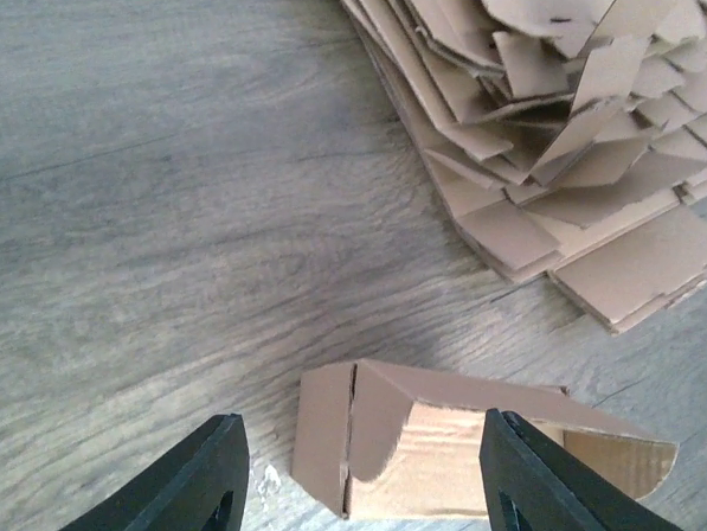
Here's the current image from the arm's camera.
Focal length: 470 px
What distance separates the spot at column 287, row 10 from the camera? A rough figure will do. 36 centimeters
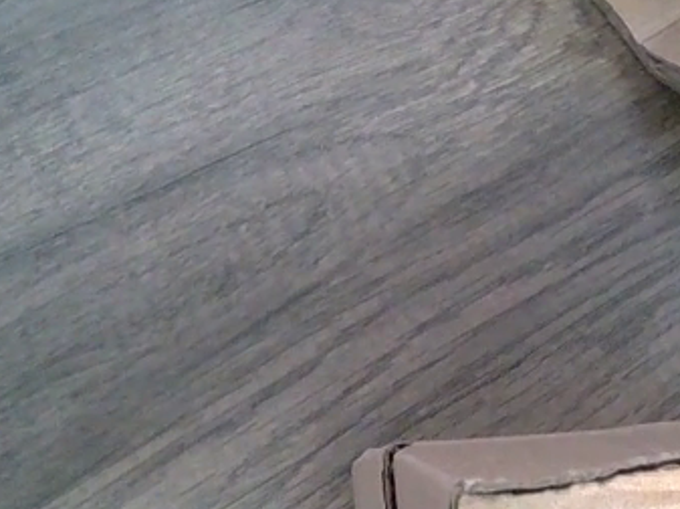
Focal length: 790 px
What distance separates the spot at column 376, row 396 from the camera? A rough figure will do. 22 centimeters
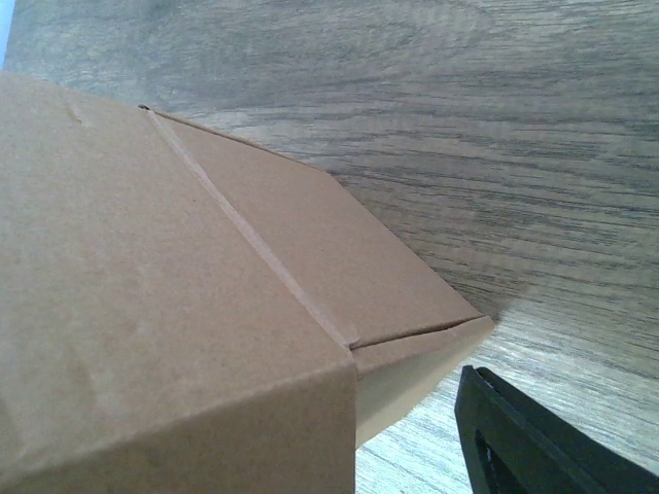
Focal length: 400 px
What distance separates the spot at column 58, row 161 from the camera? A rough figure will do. 8 centimeters
